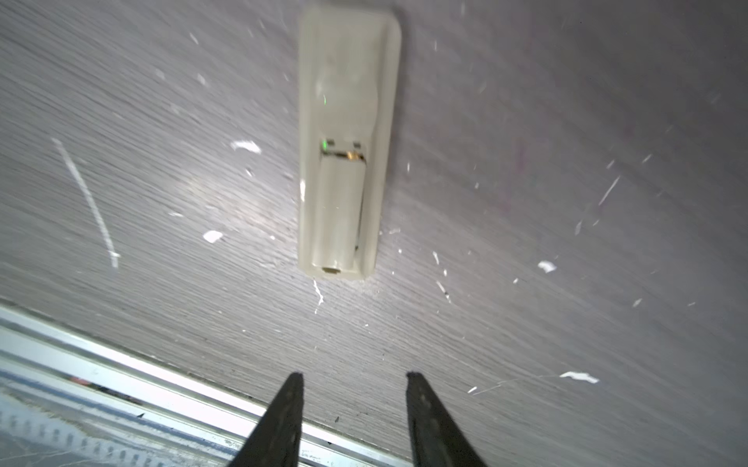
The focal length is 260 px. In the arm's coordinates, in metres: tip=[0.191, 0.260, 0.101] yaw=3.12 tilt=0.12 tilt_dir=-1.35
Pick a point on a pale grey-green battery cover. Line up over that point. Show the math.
Pale grey-green battery cover: pixel (349, 37)
Where the gripper would land: (358, 280)
Offset right in the image ≈ -0.005 m
Offset up in the image ≈ 0.120 m
Image right, in the arm's axes = (cos(yaw), sin(yaw)) = (cos(3.12), sin(3.12)) = (-1.000, 0.022)
Image up, in the arm's axes = (-sin(yaw), cos(yaw)) = (-0.022, -1.000)
Move = offset right · image right + offset up · image up = -0.005 · (-1.000, 0.022) + 0.120 · (-0.022, -1.000) = (0.002, -0.120) m
Goal = tip + move = (0.191, 0.260) + (0.002, -0.120) = (0.193, 0.140) m
Length of the move = √(0.002² + (-0.120)²) = 0.120 m
Lined up to begin with (within 0.02 m)? 0.120 ≥ 0.02, so no
